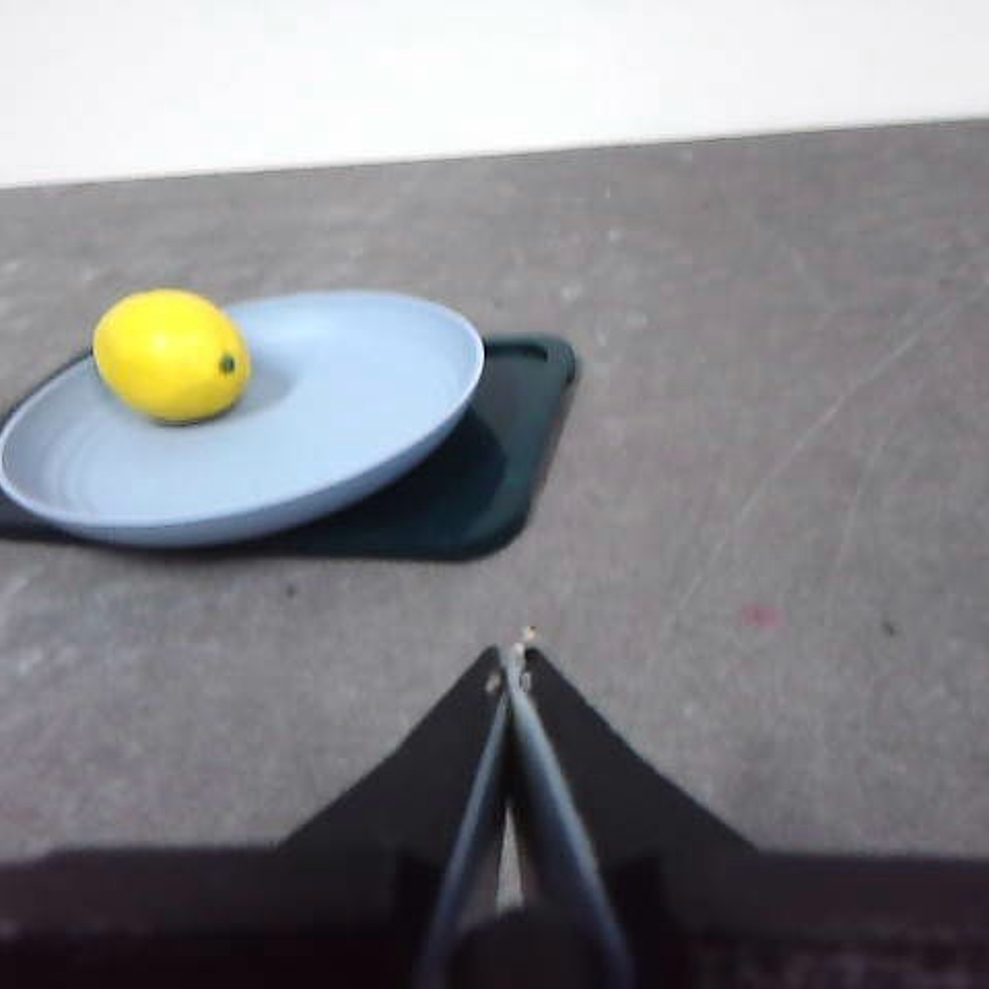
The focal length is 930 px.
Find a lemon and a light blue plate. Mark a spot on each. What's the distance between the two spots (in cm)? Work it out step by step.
Lemon: pixel (167, 349), depth ≈ 38.5 cm
Light blue plate: pixel (363, 376), depth ≈ 42.8 cm
Difference in the image plane ≈ 7.4 cm
Depth difference = 42.8 − 38.5 = 4.3 cm
Straight-line distance = √(difference in the image plane² + depth difference²) = √(7.4² + 4.3²) = 8.6 cm
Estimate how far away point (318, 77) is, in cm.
72.7
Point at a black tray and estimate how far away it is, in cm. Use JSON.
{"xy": [464, 499], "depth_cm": 34.8}
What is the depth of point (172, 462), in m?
0.39
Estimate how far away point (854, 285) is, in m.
0.47
